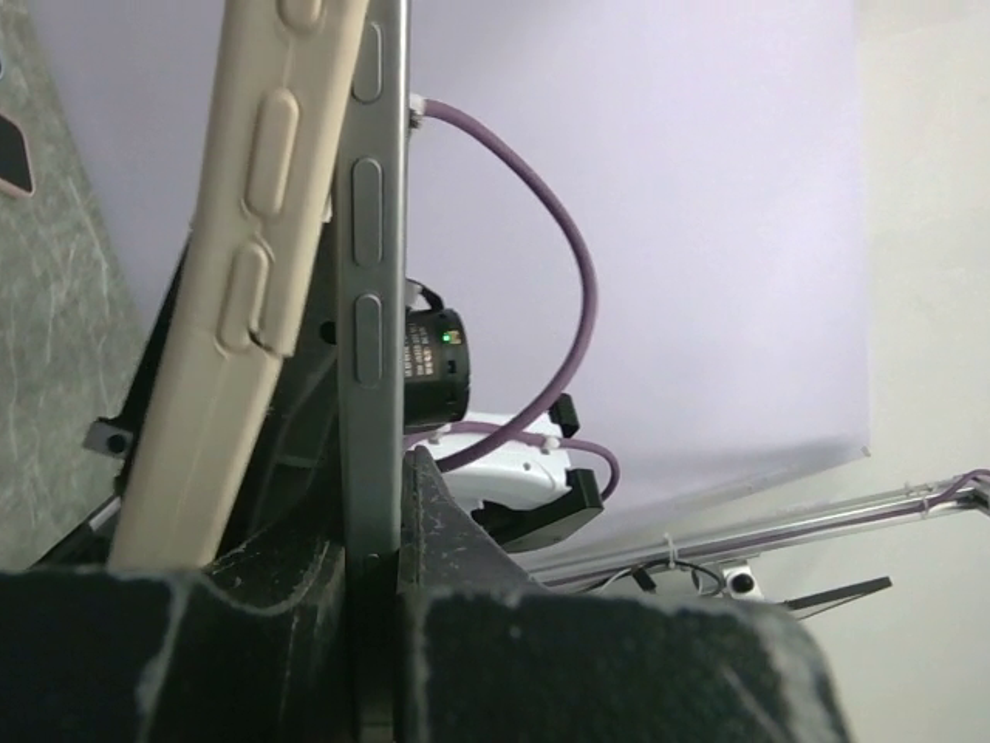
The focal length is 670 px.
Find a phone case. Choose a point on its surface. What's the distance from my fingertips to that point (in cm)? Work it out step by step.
Where the fingertips would meet: at (388, 454), depth ≈ 14.9 cm
Phone case: at (243, 232), depth ≈ 8.0 cm
Forward = object depth − fingertip depth = 8.0 − 14.9 = -6.9 cm
Right of the fingertips ≈ -1.4 cm
Down from the fingertips ≈ -3.4 cm
Total distance = √(forward² + right² + down²) = √((-6.9)² + (-1.4)² + (-3.4)²) = 7.8 cm
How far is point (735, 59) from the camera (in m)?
0.747
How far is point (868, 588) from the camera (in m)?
0.684
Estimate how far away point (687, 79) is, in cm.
74.9
